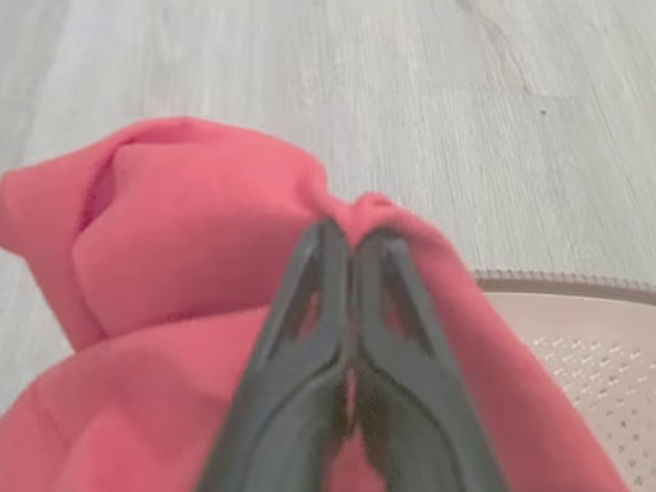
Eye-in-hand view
**Question:** For this image, determine the depth of the point at <646, 214>. (Unit: inches)
**Answer:** 27.4 inches

**Question:** Say whether the point at <521, 255> sits closer to the lens than the point at <533, 118> does. Yes or no?
**Answer:** yes

**Question:** What's the camera's distance to the point at <352, 148>? (Unit: inches)
**Answer:** 27.5 inches

**Question:** what is distance of the point at <422, 73> to the camera
(Unit: inches)
**Answer:** 30.4 inches

**Question:** How far away from the viewer does the point at <516, 177> sit? (Unit: inches)
**Answer:** 27.7 inches

**Question:** From the camera, how far is the point at <0, 70>? (Unit: inches)
**Answer:** 27.5 inches

